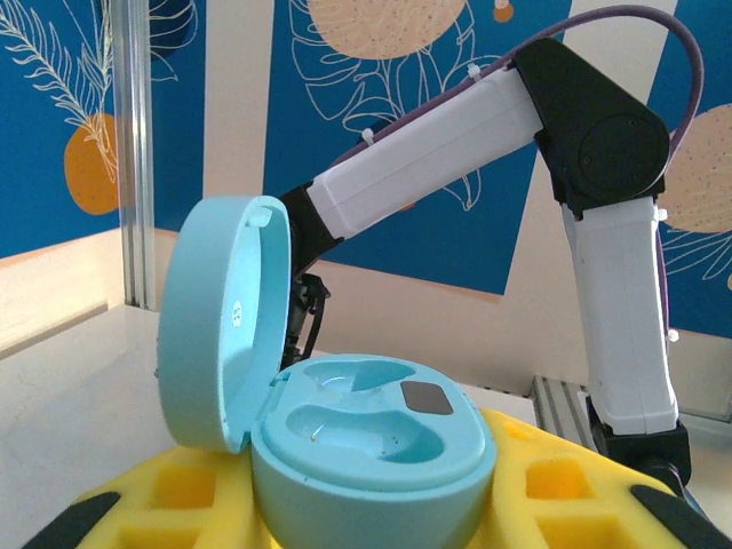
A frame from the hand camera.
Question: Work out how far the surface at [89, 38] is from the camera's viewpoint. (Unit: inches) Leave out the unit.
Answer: 26.0

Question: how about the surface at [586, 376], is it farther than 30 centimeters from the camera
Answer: Yes.

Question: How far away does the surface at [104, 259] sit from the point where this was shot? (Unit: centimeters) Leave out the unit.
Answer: 77.0

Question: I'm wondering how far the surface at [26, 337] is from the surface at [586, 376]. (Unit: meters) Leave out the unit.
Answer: 0.851

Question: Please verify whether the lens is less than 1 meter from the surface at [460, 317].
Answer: Yes.

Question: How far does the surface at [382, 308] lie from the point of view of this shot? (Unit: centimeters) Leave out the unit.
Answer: 76.1

